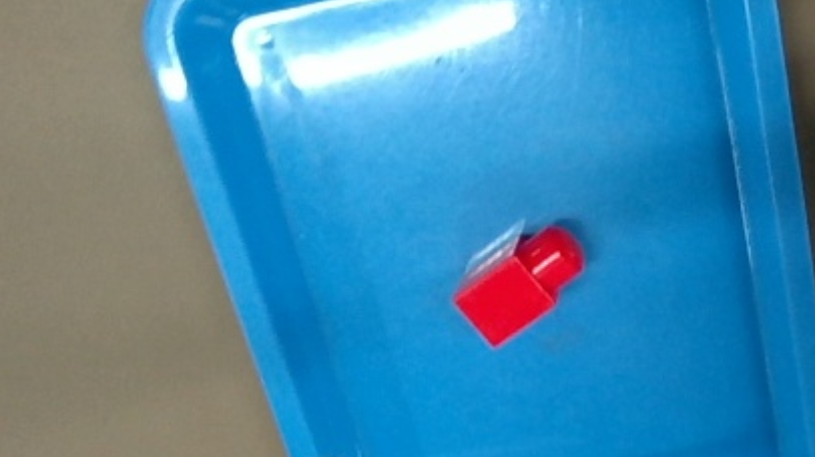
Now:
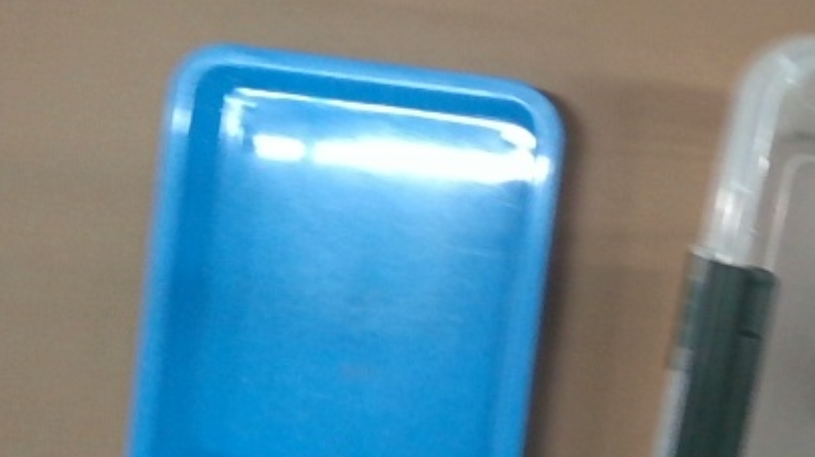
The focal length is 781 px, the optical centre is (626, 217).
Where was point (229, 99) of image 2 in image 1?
[237, 41]
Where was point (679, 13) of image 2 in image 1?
out of view
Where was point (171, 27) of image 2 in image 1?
out of view
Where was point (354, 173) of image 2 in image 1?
[457, 83]
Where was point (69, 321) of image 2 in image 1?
[158, 410]
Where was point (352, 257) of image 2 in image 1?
[500, 198]
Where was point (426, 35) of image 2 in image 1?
out of view
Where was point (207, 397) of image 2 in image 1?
[381, 436]
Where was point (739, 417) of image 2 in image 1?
out of view
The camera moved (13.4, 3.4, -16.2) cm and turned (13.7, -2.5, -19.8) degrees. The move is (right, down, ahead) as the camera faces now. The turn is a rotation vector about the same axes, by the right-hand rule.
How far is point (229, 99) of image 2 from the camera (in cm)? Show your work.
Match in image 1: (237, 41)
Lens distortion: small
Corrected for the turn = (237, 41) rotated by (-13.7, 2.5, 19.8) degrees = (339, 121)
Shift in x = 339 − 229 = 110 px
Pixels from centre = 339 − 626 = -287 px
Depth = (focal length × move right − pixels from centre × move ahead) / shift = (781 × 13.4 − (-287) × (-16.2)) / 110 = (10465.4 − 4649.4) / 110 = 5816 / 110 = 52.9 cm
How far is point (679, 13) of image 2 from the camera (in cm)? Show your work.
Match in image 1: out of view, so can't triangulate
Estimated depth ≈ 50.7 cm
